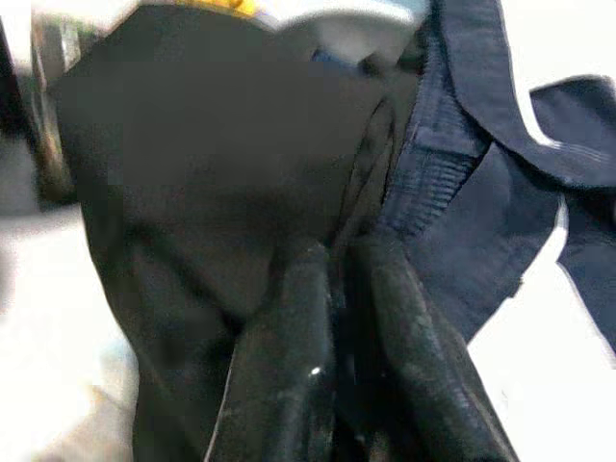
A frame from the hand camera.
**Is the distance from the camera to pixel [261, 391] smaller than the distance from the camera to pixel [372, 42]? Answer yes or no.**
Yes.

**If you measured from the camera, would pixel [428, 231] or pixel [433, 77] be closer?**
Pixel [428, 231].

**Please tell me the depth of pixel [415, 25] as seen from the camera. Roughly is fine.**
About 9 inches.

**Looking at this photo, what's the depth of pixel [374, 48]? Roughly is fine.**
About 9 inches.

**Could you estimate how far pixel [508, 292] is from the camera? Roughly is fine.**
About 5 inches.

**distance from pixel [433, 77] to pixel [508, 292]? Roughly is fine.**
About 4 inches.

